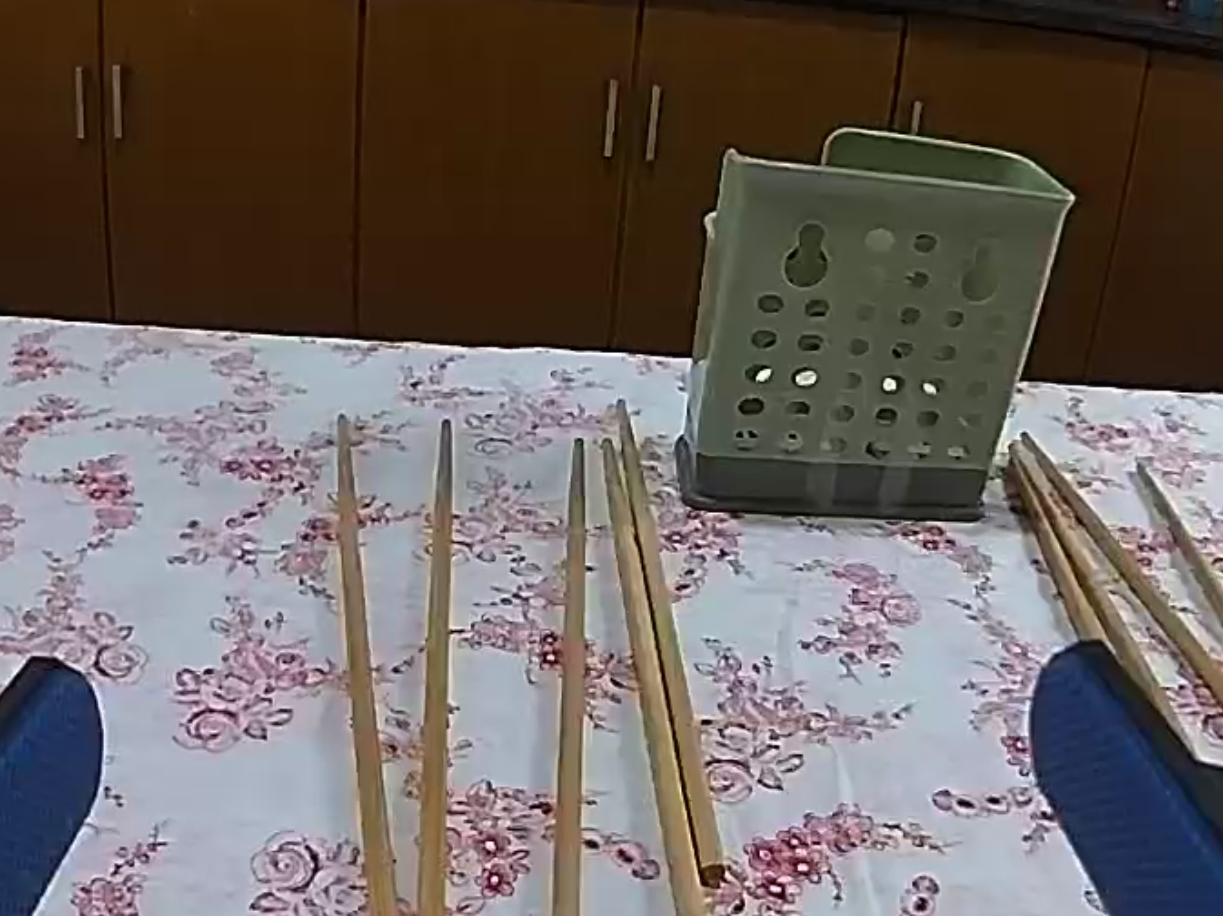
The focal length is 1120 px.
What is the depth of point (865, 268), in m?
0.40
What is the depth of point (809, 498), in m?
0.45
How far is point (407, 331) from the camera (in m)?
1.67
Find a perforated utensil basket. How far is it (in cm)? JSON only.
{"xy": [867, 286], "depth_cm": 40.5}
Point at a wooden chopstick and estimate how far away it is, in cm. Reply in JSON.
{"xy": [353, 589], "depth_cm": 37.4}
